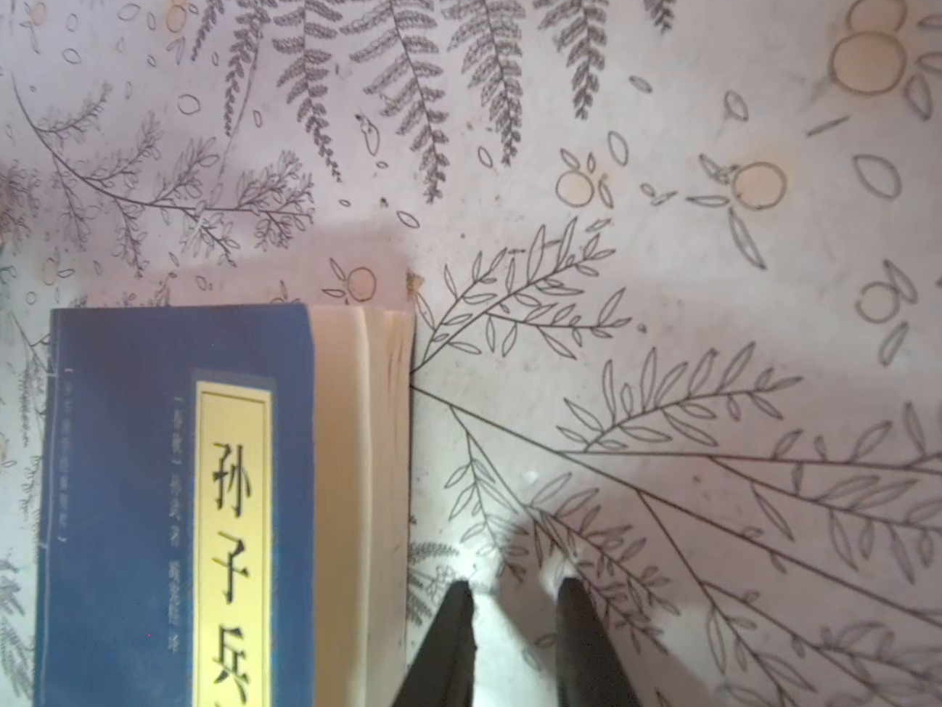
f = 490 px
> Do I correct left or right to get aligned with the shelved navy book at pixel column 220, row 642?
Left
